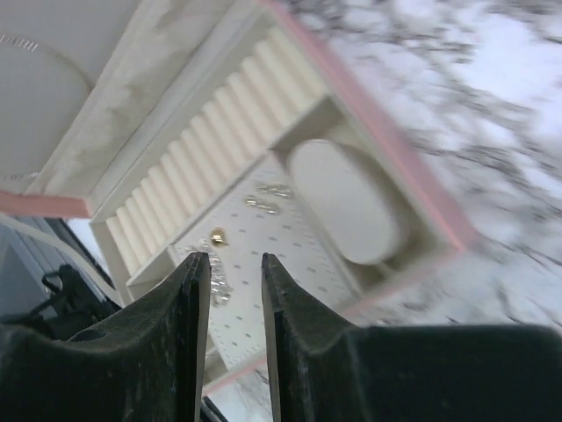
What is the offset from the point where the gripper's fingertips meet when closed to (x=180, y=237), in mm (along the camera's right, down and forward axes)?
(-54, 0, 120)

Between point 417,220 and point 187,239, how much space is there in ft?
0.505

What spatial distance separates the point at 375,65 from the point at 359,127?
10.0cm

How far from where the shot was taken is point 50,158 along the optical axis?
25.8 centimetres

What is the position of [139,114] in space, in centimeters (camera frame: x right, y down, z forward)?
(-10.1, -6.8, 26.3)

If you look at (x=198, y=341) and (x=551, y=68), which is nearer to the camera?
(x=198, y=341)

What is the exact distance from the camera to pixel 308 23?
293mm

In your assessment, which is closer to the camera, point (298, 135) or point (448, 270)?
point (298, 135)

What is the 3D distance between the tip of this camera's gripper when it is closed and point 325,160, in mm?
80

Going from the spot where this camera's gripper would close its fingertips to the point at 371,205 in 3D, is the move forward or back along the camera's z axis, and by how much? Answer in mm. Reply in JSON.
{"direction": "forward", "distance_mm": 40}

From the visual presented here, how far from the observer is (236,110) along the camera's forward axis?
24.8cm

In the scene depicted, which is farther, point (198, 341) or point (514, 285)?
point (514, 285)

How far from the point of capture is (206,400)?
1.203 feet

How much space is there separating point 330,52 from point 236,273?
176mm

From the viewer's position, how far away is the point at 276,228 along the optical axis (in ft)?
0.746

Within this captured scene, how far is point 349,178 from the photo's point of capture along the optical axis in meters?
0.194

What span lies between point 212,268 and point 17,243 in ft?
1.537

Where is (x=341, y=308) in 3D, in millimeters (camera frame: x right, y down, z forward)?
(31, 51, 205)

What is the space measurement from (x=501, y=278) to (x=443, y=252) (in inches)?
3.52

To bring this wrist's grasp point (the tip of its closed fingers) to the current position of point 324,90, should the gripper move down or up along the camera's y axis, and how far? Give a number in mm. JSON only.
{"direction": "up", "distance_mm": 86}

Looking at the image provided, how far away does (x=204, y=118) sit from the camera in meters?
0.262

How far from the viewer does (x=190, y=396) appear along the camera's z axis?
0.100 m

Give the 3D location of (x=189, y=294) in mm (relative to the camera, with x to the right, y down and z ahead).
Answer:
(-24, 22, 99)

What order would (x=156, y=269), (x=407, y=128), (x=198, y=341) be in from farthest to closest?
(x=156, y=269) > (x=407, y=128) > (x=198, y=341)

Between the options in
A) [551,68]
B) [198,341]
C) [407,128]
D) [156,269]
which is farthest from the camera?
[156,269]

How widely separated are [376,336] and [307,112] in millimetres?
190

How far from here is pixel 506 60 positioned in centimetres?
23.2
